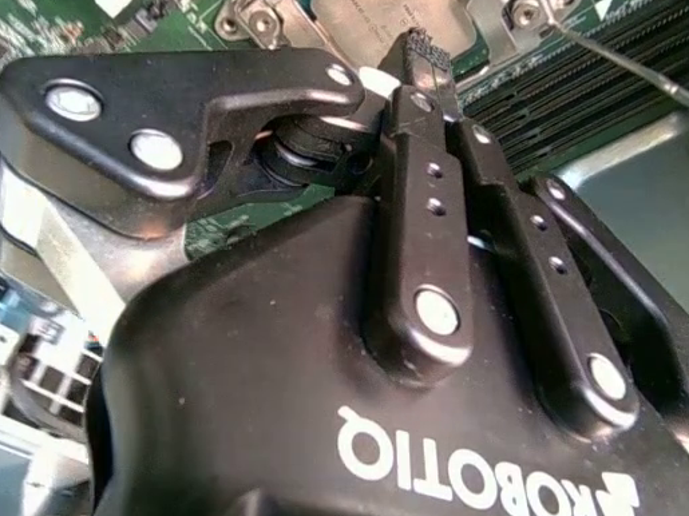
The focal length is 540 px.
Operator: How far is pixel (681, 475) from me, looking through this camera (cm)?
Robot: Estimated at 7.0 centimetres.
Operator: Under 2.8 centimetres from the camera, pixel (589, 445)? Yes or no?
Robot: No
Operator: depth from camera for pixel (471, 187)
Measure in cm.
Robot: Roughly 9.8 centimetres.
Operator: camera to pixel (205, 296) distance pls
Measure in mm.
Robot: Roughly 59 millimetres from the viewpoint.
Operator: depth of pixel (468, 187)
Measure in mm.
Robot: Its depth is about 98 millimetres.
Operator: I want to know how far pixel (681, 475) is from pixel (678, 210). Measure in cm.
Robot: 13.3 centimetres or so.
